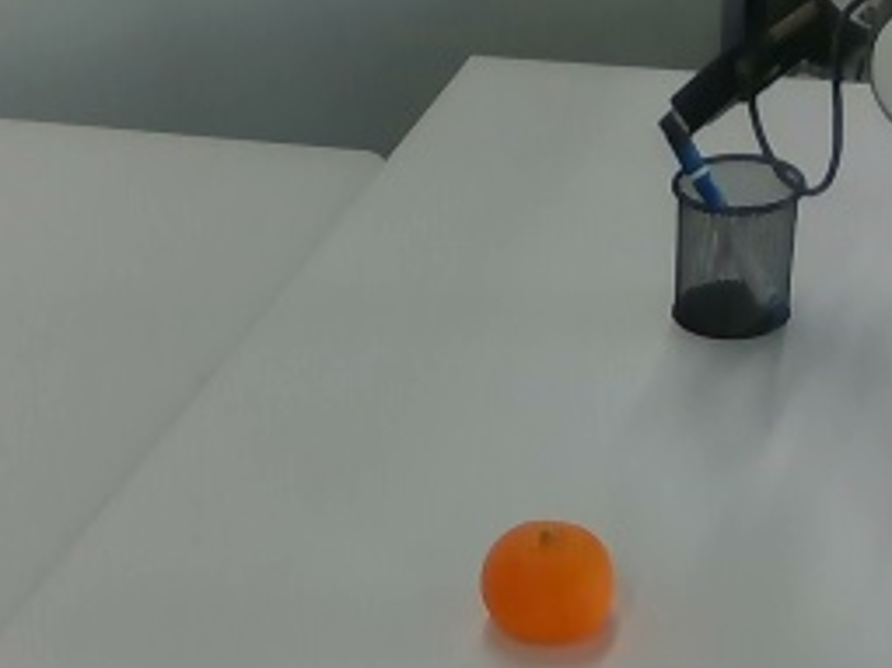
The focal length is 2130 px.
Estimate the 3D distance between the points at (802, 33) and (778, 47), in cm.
2.2
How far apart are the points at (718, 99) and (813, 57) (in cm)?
6.2
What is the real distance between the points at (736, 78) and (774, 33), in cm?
3.6
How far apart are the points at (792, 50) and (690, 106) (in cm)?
7.3
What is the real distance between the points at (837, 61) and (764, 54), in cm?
4.5
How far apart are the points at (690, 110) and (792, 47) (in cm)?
7.5
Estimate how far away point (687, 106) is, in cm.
135.2
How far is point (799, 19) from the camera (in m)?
1.292
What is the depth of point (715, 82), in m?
1.331
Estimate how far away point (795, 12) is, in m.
1.293
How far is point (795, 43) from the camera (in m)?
1.307
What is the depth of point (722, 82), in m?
1.322
